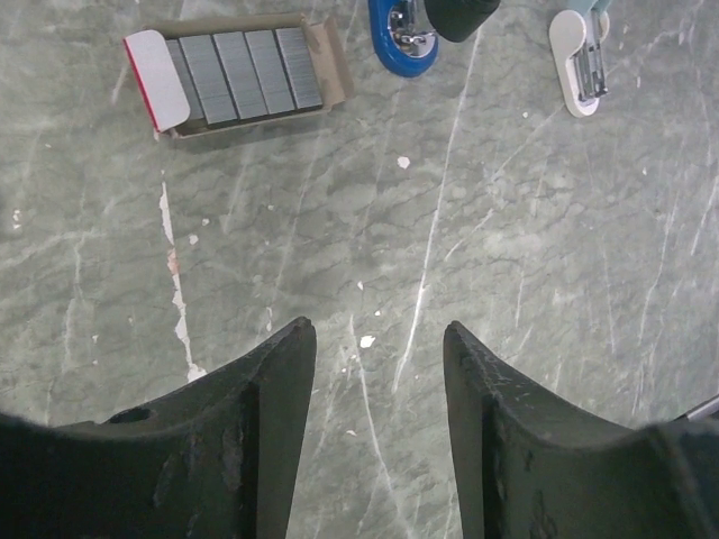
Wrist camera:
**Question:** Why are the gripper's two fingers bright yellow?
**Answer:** They aren't yellow; they're black.

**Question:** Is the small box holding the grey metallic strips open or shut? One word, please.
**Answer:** Open

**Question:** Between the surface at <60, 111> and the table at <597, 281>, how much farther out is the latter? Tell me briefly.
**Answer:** 15.1 cm farther.

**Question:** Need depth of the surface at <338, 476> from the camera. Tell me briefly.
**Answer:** Roughly 24.3 cm from the viewpoint.

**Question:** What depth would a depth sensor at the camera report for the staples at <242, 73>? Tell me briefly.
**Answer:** The camera is 20.8 cm from the staples at <242, 73>.

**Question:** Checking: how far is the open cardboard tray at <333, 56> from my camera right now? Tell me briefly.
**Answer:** Depth: 22.3 cm.

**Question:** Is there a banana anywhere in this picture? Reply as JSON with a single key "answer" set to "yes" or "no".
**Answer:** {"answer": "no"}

